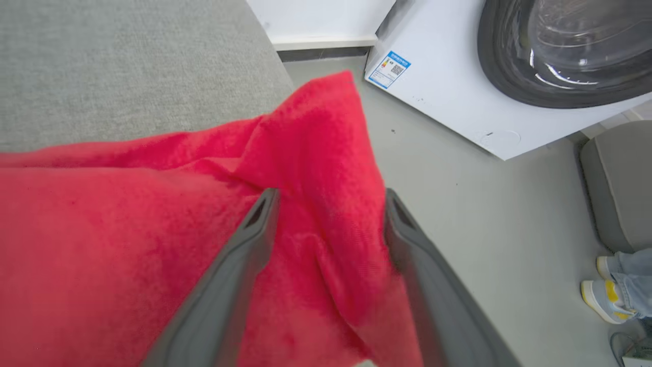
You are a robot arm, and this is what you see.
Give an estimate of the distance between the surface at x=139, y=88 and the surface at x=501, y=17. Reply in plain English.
The real-world distance between the surface at x=139, y=88 and the surface at x=501, y=17 is approximately 57.0 centimetres.
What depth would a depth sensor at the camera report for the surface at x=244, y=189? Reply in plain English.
The surface at x=244, y=189 has a depth from the camera of 12.2 centimetres.
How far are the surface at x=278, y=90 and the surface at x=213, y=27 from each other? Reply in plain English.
A string stretched from the surface at x=278, y=90 to the surface at x=213, y=27 would measure 6.6 centimetres.
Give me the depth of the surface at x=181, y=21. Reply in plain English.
The surface at x=181, y=21 appears at a camera distance of 16.6 centimetres.
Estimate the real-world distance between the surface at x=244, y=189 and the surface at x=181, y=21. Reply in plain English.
Taking depth into account, the surface at x=244, y=189 and the surface at x=181, y=21 are 13.5 centimetres apart.
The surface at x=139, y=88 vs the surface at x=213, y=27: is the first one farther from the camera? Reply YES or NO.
NO.
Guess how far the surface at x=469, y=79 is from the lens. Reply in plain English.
Seen from the camera, the surface at x=469, y=79 lies at a depth of 56.8 centimetres.
